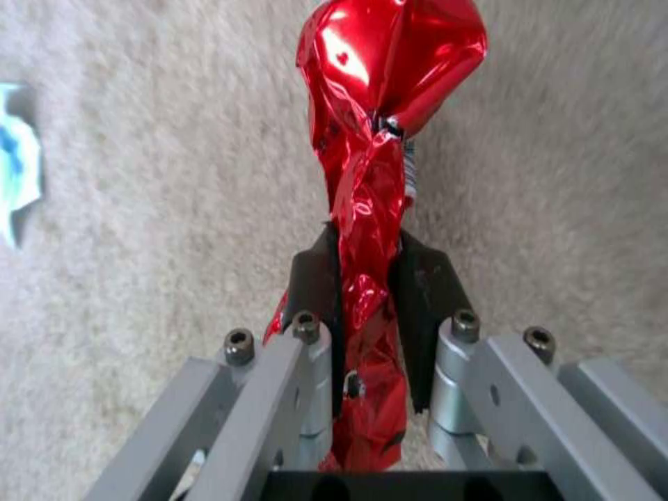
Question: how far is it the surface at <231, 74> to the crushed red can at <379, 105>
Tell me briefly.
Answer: approx 12.0 cm

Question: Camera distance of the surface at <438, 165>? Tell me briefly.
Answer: 13.8 cm from the camera.

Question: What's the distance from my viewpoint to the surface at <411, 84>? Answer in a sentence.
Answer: That's 9.6 cm.

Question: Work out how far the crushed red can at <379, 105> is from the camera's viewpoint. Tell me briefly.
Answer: Roughly 9.6 cm from the viewpoint.

